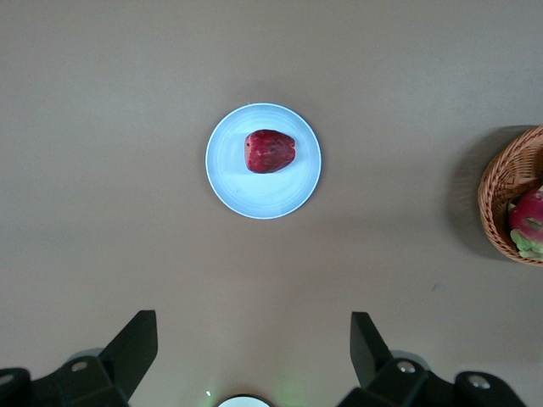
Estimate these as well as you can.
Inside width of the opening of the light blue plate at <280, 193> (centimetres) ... 19
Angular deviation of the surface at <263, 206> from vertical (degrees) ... 68
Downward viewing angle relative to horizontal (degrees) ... 78
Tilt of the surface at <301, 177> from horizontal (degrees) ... 16
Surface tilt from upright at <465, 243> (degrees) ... 90
